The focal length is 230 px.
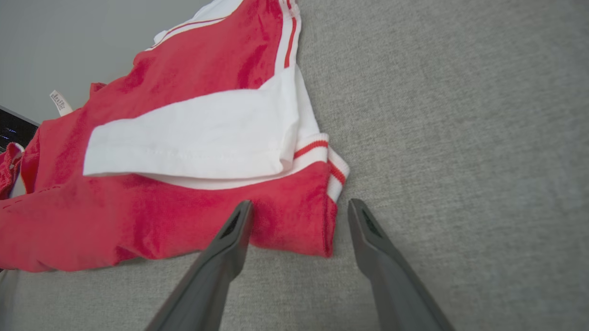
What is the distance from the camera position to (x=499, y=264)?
7.0 cm

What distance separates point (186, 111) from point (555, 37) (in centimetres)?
17.8

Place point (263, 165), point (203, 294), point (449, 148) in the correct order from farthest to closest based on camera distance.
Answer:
point (263, 165), point (449, 148), point (203, 294)

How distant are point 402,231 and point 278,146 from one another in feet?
0.216

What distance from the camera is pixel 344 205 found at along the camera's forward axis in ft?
0.335

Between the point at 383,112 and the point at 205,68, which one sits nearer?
the point at 383,112

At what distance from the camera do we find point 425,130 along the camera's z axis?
0.327 feet

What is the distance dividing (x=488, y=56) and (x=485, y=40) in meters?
0.010

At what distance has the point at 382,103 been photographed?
0.376 feet

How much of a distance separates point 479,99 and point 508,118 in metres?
0.013

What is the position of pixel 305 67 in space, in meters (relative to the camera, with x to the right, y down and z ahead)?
(0.007, -0.061, 0.150)

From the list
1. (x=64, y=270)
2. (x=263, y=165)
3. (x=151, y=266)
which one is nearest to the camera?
(x=263, y=165)

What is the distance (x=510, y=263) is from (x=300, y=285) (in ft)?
0.242

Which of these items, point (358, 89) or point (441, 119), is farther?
point (358, 89)

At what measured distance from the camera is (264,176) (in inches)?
4.56

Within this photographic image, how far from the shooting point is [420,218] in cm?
8.6

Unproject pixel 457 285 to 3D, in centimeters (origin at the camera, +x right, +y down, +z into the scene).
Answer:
(5.4, 4.0, 7.2)

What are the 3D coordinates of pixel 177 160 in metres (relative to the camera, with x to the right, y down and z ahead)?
(-0.061, -0.003, 0.123)

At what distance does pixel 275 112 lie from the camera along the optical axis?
0.403ft

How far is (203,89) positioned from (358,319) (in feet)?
0.529

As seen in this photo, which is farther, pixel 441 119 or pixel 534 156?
pixel 441 119

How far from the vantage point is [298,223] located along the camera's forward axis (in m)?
0.099

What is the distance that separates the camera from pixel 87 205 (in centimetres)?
16.2
